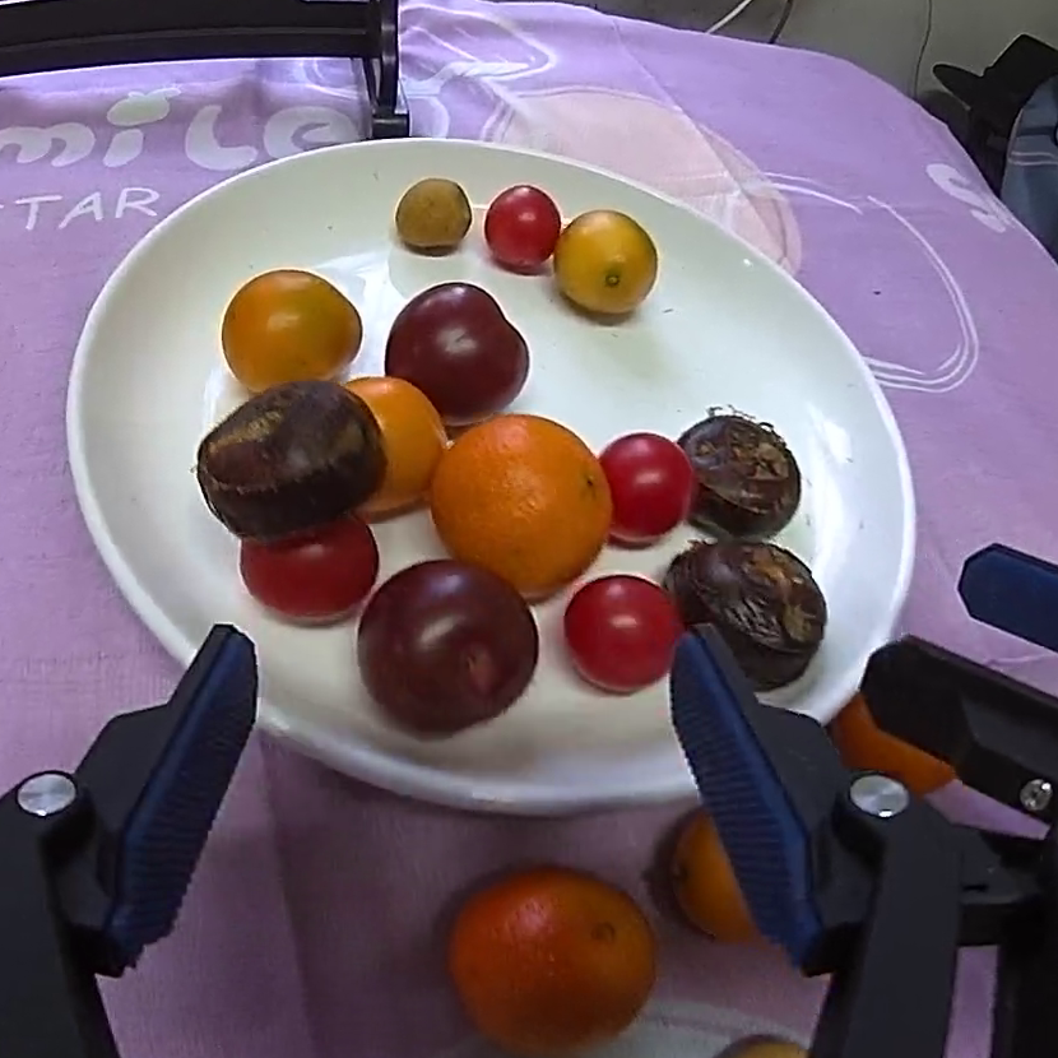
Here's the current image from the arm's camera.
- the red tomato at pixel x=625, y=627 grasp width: 2.7 cm
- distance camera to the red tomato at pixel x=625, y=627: 17.4 cm
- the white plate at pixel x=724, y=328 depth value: 28.7 cm
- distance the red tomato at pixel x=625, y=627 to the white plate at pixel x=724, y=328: 15.6 cm
